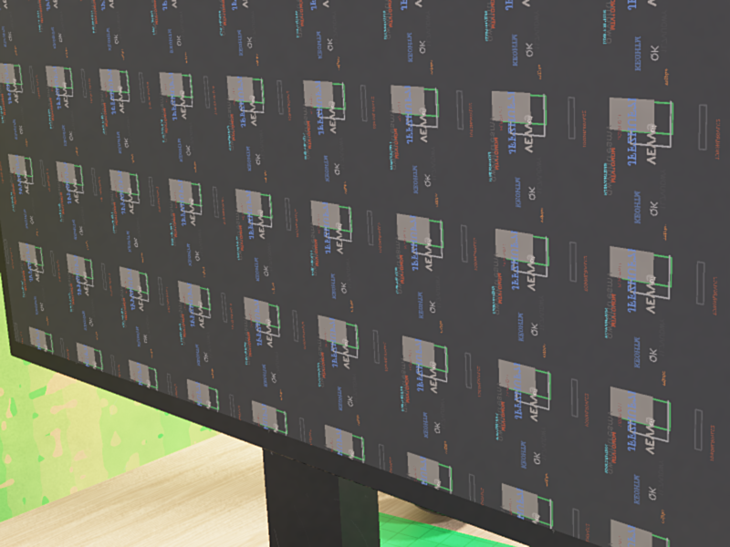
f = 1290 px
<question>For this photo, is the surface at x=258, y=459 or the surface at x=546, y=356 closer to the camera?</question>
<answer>the surface at x=546, y=356</answer>
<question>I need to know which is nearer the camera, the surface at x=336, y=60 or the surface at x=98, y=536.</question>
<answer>the surface at x=336, y=60</answer>
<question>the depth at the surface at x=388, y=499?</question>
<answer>89.3 cm</answer>
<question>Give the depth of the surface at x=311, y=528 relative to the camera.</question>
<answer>62.1 cm</answer>
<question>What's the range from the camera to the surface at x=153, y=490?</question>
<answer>92.9 cm</answer>
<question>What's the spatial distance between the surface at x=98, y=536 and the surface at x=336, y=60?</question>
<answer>45.6 cm</answer>
